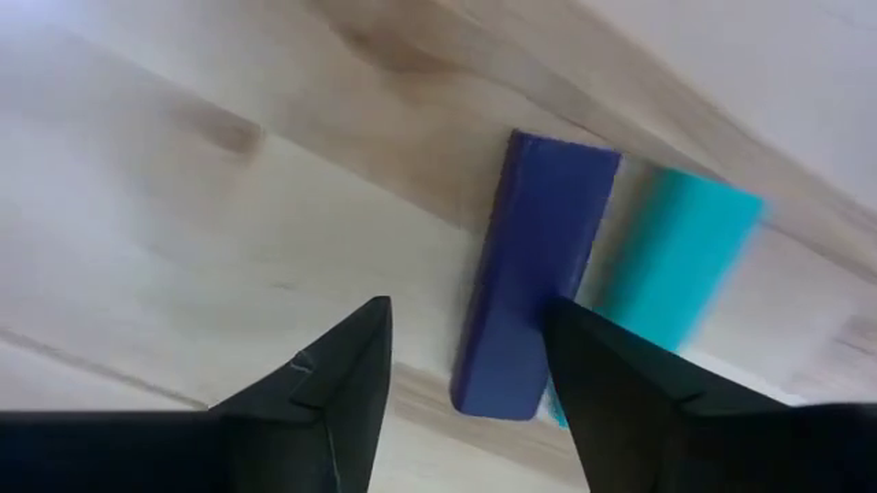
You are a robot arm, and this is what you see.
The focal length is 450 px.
Which way should I jog the tool to line it up with the cyan block at (673, 260), left or right? Answer in a sentence. Answer: Measured against the claw, the cyan block at (673, 260) lies right.
How far ahead of the fingertips is the purple block at (533, 274), measured along the gripper's pointing direction? Answer in a sentence. Answer: The approach depth from the fingertips to the purple block at (533, 274) is about 0.6 centimeters.
Do we move right or left to line up with the purple block at (533, 274)? Answer in a sentence. Answer: To bring the tool in line with the purple block at (533, 274), nudge it right.
Robot, how far up or down in your own frame do you need to shift to line up with the cyan block at (673, 260)? Answer in a sentence. Answer: From the hand camera's perspective, the cyan block at (673, 260) is offset from the gripper centerline by 1.4 centimeters up.
